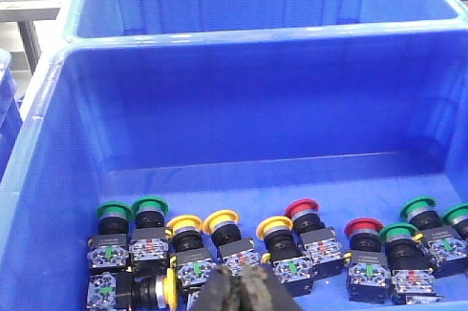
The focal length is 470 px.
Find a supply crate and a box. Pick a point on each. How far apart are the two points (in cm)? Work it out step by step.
Supply crate: pixel (105, 10), depth ≈ 63.3 cm
Box: pixel (362, 121), depth ≈ 53.9 cm
Difference in the image plane ≈ 36.0 cm
Depth difference = 63.3 − 53.9 = 9.4 cm
Straight-line distance = √(difference in the image plane² + depth difference²) = √(36.0² + 9.4²) = 37.2 cm
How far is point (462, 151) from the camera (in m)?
0.509
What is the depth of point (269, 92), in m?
0.498
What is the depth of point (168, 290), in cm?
40.5
